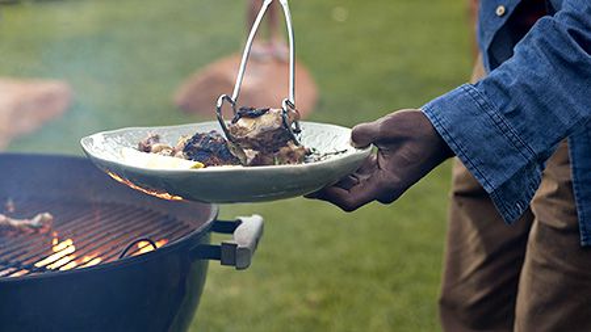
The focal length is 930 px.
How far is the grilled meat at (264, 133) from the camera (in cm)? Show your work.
Endpoints: (228, 124), (310, 153)
Physical size ≈ 18.3 cm
Size in pixels = √((310 - 228)² + (153 - 124)²) = 87 px
Distance = focal length × physical size / size in pixels = 930 × 18.3 / 87 = 195.6 cm
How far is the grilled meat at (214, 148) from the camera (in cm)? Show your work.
Endpoints: (183, 143), (239, 164)
Physical size ≈ 12.8 cm
Size in pixels = √((239 - 183)² + (164 - 143)²) = 60 px
Distance = focal length × physical size / size in pixels = 930 × 12.8 / 60 = 198.4 cm
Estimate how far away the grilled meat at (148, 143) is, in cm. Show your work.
Endpoints: (157, 134), (141, 151)
Physical size ≈ 5.2 cm
Size in pixels = √((157 - 141)² + (151 - 134)²) = 23 px
Distance = focal length × physical size / size in pixels = 930 × 5.2 / 23 = 210.3 cm
